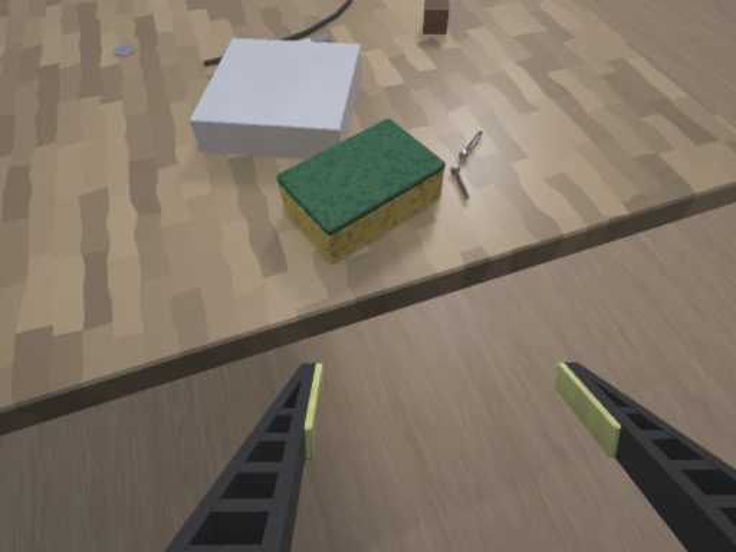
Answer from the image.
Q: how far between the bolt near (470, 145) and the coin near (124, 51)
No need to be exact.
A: ~36 centimeters
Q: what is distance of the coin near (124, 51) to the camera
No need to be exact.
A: Roughly 47 centimeters from the viewpoint.
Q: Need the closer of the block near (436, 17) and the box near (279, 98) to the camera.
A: Should be the box.
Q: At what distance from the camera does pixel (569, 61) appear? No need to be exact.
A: Looks like 45 centimeters.
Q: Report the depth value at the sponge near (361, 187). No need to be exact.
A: Estimated at 31 centimeters.
